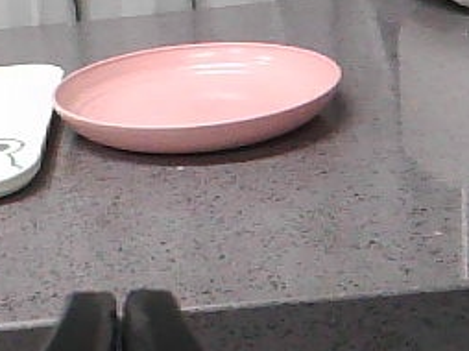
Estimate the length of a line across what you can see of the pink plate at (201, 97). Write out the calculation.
Actual size ≈ 19.1 cm
Edges: (56, 97), (329, 97)
Size in the image = 329 - 56 = 273 px
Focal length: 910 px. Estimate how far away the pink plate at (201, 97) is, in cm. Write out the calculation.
Distance = focal length * actual size / size in the image = 910 * 19.1 / 273 = 63.7 cm
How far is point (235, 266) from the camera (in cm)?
43.2
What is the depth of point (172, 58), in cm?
71.7
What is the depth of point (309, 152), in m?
0.56
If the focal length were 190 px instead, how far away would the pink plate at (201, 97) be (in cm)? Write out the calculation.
Distance = focal length * actual size / size in the image = 190 * 19.1 / 273 = 13.3 cm
